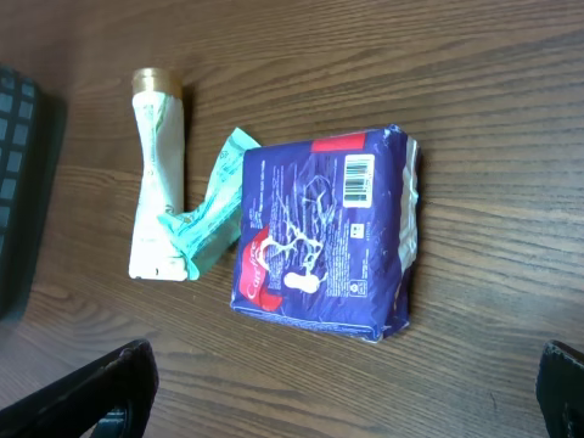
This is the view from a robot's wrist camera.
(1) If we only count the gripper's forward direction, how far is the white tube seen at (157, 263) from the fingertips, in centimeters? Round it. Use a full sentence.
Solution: Only counting the approach direction, the white tube seen at (157, 263) is forward of the fingertip plane by 23cm.
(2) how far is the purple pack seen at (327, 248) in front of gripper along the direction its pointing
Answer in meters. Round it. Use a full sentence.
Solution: The purple pack seen at (327, 248) lies ahead of the gripper tips, along the gripper axis, by 0.14m.
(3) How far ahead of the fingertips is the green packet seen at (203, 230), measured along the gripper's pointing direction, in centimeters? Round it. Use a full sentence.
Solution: The forward distance from the fingertips along the gripper's axis to the green packet seen at (203, 230) is 23cm.
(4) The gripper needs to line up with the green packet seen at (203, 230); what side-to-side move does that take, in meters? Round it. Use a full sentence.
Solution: The side-to-side move that centers the gripper on the green packet seen at (203, 230) is 0.12m to the left.
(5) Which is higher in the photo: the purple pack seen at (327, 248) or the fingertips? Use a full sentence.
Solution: In the photo, the purple pack seen at (327, 248) appears higher than the fingertips.
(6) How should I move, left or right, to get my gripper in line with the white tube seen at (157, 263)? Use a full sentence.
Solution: Relative to the gripper, the white tube seen at (157, 263) is on the left.
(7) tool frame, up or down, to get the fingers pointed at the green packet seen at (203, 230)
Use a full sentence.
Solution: In gripper coordinates, pointing straight at the green packet seen at (203, 230) requires the gripper to move down.
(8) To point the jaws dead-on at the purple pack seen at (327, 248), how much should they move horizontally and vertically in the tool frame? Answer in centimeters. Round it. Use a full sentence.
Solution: To line the gripper up with the purple pack seen at (327, 248) in its own frame, it should move 1cm to the left and 5cm down.
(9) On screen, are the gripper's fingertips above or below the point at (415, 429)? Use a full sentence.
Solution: The gripper's fingertips appear above the point at (415, 429) in the photo.
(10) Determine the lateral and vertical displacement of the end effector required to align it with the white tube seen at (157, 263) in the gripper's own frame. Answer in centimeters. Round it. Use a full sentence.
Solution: To line the gripper up with the white tube seen at (157, 263) in its own frame, it should move 17cm to the left and 11cm down.
